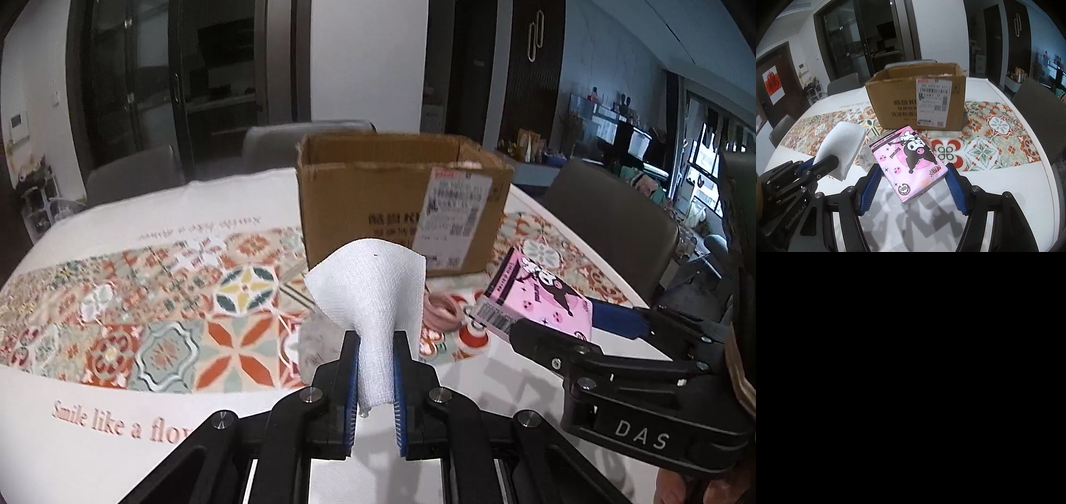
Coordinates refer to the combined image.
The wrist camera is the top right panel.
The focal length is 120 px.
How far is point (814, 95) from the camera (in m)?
1.518
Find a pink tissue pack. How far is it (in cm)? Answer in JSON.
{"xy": [908, 162], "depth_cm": 10.4}
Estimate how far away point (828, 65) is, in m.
1.378
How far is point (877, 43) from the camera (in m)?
2.843
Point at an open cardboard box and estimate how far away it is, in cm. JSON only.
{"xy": [917, 99], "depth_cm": 25.8}
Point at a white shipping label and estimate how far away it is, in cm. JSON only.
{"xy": [933, 102], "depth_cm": 25.5}
